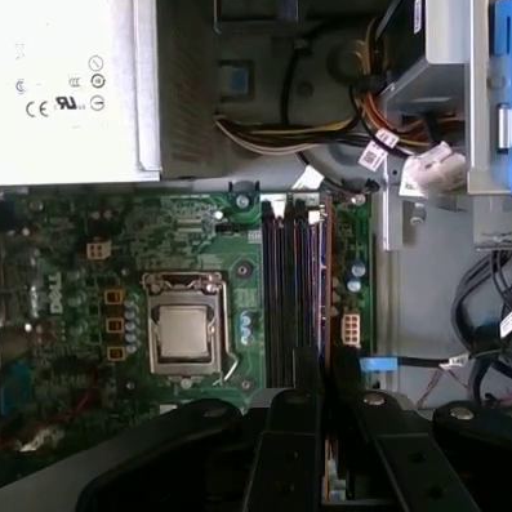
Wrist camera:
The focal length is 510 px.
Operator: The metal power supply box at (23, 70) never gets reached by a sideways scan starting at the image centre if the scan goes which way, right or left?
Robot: Right.
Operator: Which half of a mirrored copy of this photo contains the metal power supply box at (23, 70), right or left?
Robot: Right.
